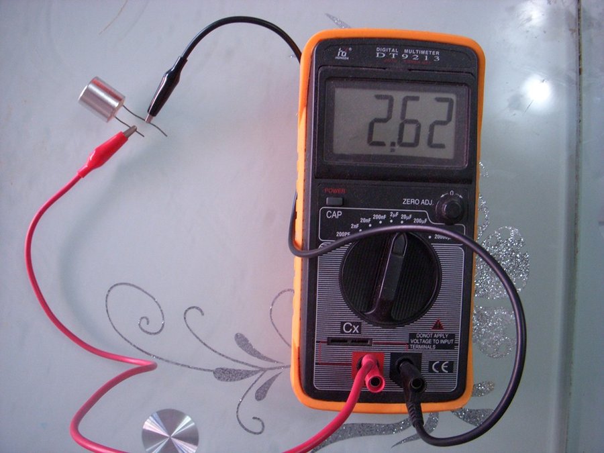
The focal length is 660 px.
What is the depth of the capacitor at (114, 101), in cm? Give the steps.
Edge pixels: (89, 81), (166, 136)
True size ≈ 5.0 cm
Size in pixels = √((166 − 89)² + (136 − 81)²) = 95 px
Depth = focal length × true size ÷ size in pixels = 660 × 5.0 ÷ 95 = 34.7 cm
